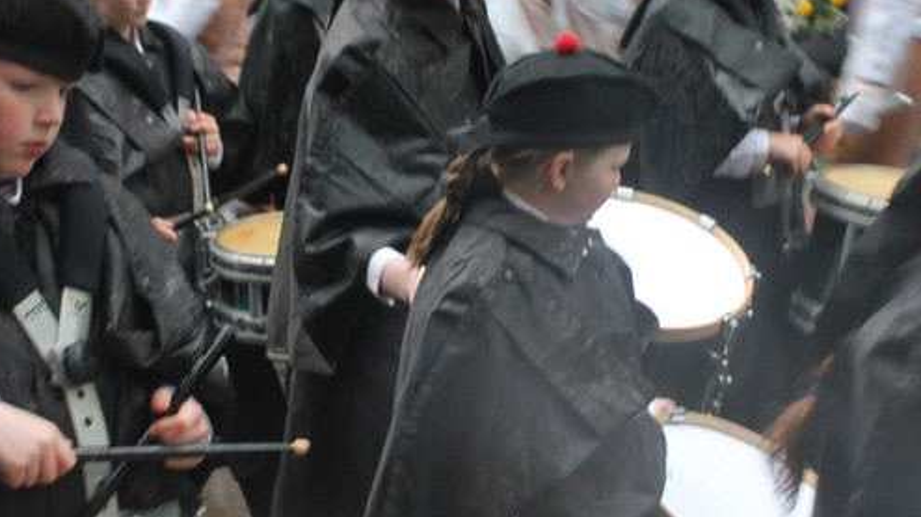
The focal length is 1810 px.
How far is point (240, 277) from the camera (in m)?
5.457
